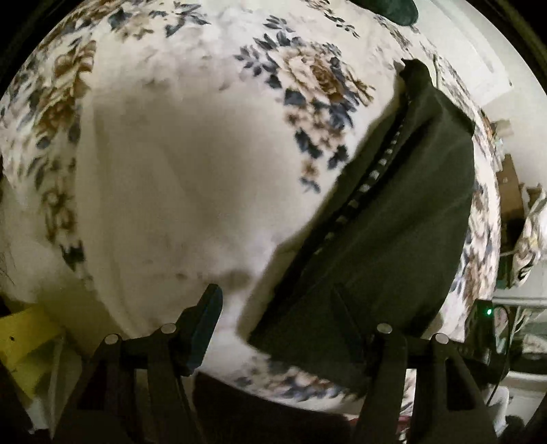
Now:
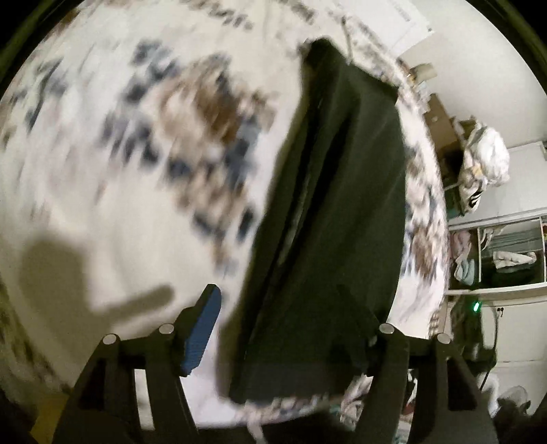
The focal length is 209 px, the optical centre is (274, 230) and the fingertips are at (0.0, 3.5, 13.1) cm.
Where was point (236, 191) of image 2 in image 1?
[335, 130]
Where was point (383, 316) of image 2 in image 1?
[422, 322]
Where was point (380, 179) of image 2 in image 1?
[451, 186]
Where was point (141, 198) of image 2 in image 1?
[259, 102]
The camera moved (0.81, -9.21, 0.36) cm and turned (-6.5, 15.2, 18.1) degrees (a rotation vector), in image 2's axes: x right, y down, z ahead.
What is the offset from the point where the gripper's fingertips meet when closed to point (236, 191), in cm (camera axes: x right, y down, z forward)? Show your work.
Match in image 1: (335, 130)
Lens distortion: too large to triangulate
Depth ≈ 17.2 cm
Right of the camera ≈ -3.3 cm
Down from the camera ≈ -3.3 cm
Offset = (right, down, depth) − fingertips = (-3.3, -3.3, 17.2) − (0.0, 3.5, 13.1) = (-3.3, -6.8, 4.1) cm
Between the fingers? no
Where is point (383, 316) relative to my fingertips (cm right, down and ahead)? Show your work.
Match in image 1: (422, 322)
Lens distortion: too large to triangulate
Depth ≈ 25.3 cm
Right of the camera ≈ 15.7 cm
Down from the camera ≈ 12.4 cm
Offset = (right, down, depth) − fingertips = (15.7, 12.4, 25.3) − (0.0, 3.5, 13.1) = (15.7, 8.9, 12.2) cm
Between the fingers? no
